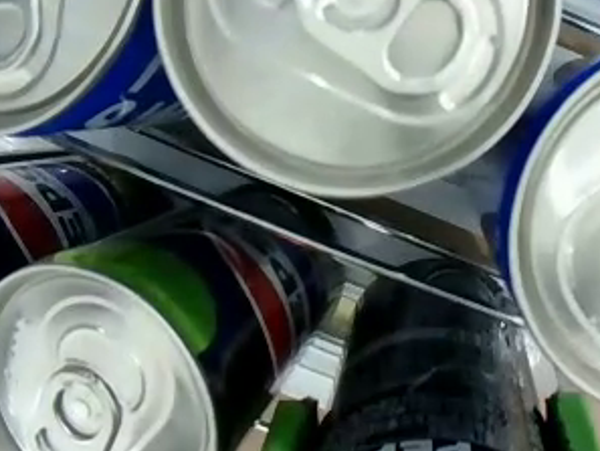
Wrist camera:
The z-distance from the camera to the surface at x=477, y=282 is 17.8 cm.
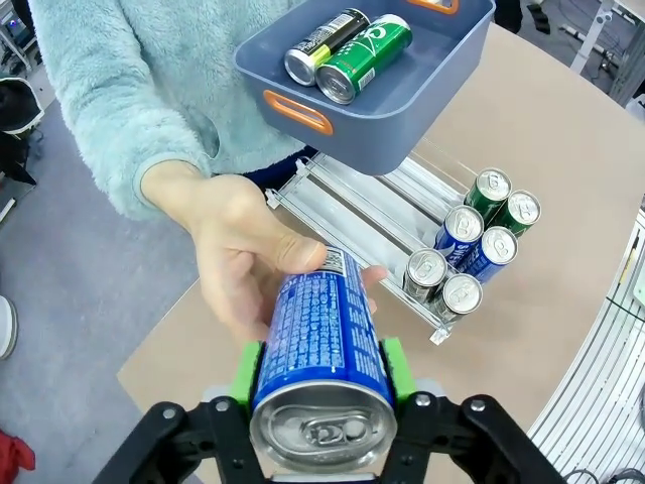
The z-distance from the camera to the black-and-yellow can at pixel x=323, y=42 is 36.4 cm.
